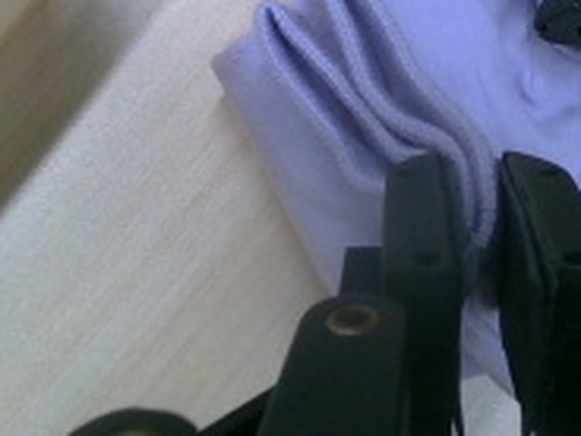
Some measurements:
What's the spatial distance between pixel (225, 159) and pixel (156, 361)? Answer in inches. No need to be exact. 2in
which is deeper pixel (131, 396) or pixel (446, 396) pixel (131, 396)
Give me the range from the camera to pixel (396, 90). Answer in inches. No need to be exact. 5in
What's the range from the camera to pixel (560, 393)? Answer in inches. No need to be exact. 3in
For this image, determine the depth of pixel (156, 361). Answer in inches. No need to be exact. 7in
